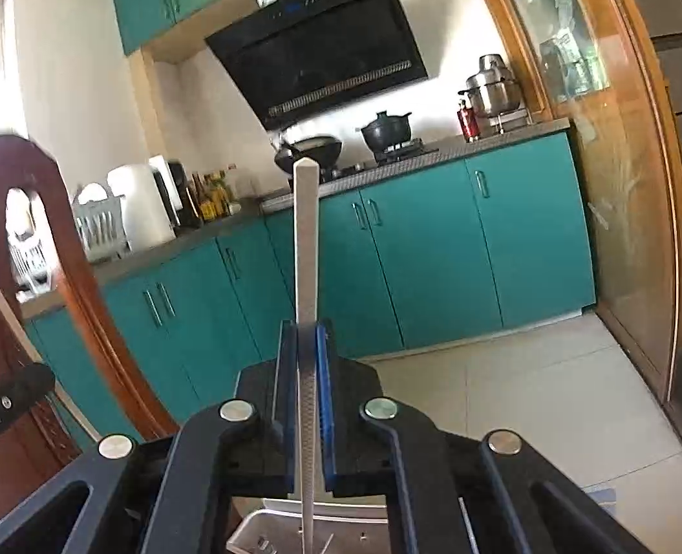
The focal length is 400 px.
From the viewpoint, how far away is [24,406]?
5.79 inches

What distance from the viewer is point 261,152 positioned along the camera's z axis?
1989 millimetres

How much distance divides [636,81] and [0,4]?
218.4cm

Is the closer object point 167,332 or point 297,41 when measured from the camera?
point 167,332

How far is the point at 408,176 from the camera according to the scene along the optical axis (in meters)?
1.42

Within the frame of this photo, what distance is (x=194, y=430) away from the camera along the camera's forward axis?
75 mm

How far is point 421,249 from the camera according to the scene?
149.9 cm

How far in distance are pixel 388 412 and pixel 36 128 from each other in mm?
1586

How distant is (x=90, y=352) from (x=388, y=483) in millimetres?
404

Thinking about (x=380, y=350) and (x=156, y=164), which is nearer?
(x=156, y=164)

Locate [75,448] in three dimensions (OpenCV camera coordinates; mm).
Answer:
(-242, 171, 289)

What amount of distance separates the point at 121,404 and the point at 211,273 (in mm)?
859

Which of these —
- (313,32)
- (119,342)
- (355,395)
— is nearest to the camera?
(355,395)

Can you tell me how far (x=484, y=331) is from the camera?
5.104 ft

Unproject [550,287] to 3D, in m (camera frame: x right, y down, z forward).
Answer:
(0.833, 0.061, 1.430)

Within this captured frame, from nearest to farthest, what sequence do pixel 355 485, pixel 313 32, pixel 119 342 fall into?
pixel 355 485 < pixel 119 342 < pixel 313 32

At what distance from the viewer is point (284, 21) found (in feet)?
4.74

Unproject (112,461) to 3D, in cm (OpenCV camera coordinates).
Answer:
(-4.5, 3.9, 6.5)

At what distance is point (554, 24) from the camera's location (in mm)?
993

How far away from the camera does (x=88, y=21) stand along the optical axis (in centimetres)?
129.0

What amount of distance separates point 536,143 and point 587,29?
0.53 m

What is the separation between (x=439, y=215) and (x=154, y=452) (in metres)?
1.45

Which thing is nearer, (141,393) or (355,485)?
(355,485)
